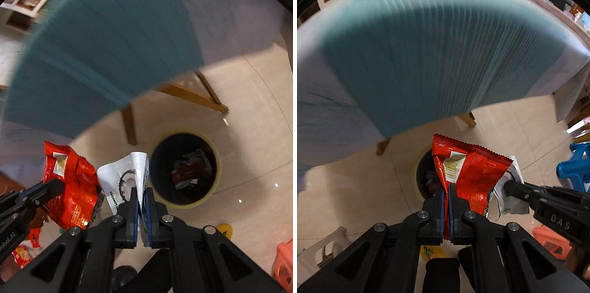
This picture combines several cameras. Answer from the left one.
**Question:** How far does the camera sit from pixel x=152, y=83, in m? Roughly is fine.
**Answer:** 0.14 m.

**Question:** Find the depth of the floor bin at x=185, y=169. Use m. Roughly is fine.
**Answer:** 0.55 m.

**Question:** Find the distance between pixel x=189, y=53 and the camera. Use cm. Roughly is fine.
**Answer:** 10 cm.

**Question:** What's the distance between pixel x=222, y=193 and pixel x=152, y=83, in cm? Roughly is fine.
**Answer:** 55 cm.

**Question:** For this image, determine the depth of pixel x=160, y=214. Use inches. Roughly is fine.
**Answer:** 3 in.

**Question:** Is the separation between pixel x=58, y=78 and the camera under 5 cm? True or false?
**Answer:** False.

